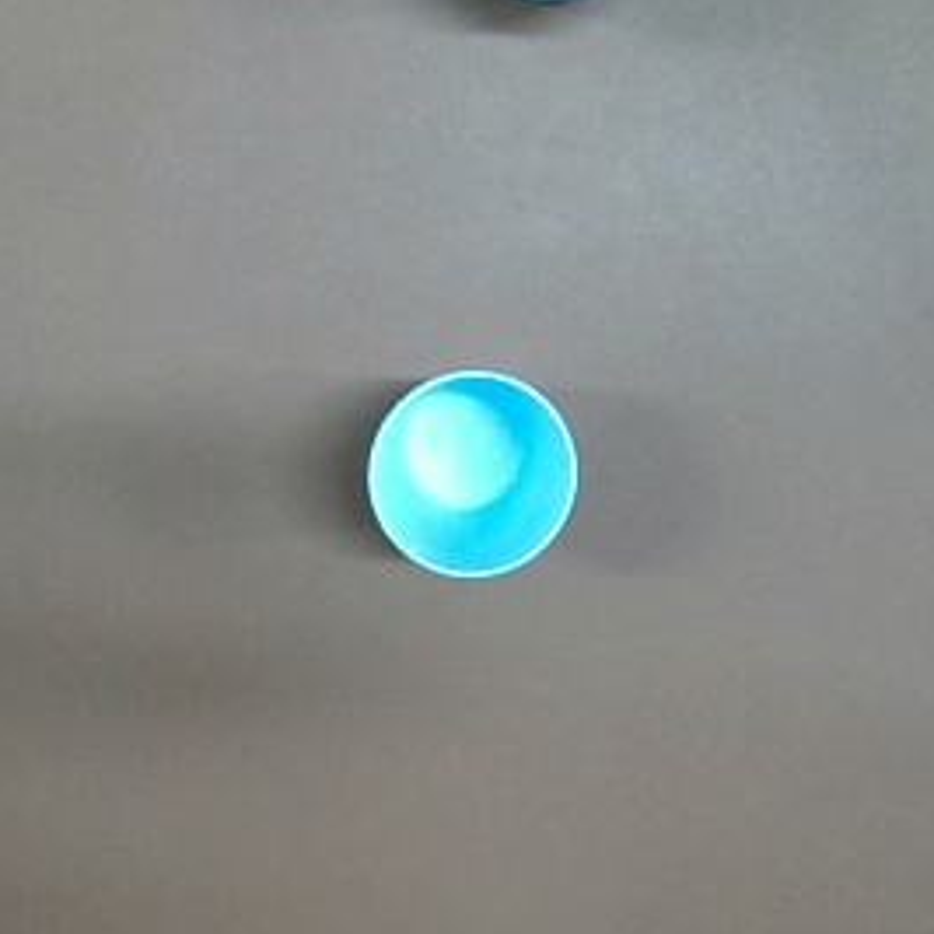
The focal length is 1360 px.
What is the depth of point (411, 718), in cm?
60.8
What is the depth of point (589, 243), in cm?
56.5
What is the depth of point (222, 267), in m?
0.569
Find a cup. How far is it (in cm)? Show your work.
Position in the image: (470, 470)
Edge pixels: (472, 372), (472, 575)
Size in pixels = 575 - 372 = 203 px
Actual size: about 8.3 cm
Distance from the camera = focal length * actual size / size in pixels = 1360 * 8.3 / 203 = 55.6 cm
